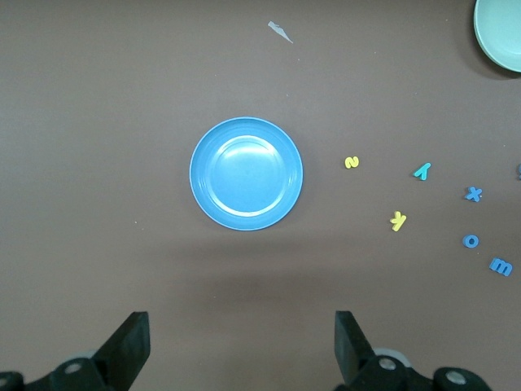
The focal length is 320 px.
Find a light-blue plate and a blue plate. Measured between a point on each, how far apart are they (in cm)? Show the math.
Light-blue plate: at (496, 16), depth ~ 54.7 cm
Blue plate: at (247, 174), depth ~ 56.7 cm
Gap in the image plane ~ 51.5 cm
Depth gap = 56.7 - 54.7 = 2.0 cm
Distance = sqrt(gap in the image plane**2 + depth gap**2) = sqrt(51.5**2 + 2.0**2) = 51.5 cm
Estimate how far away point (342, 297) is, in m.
0.596
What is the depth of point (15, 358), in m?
0.599
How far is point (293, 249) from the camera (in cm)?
58.7
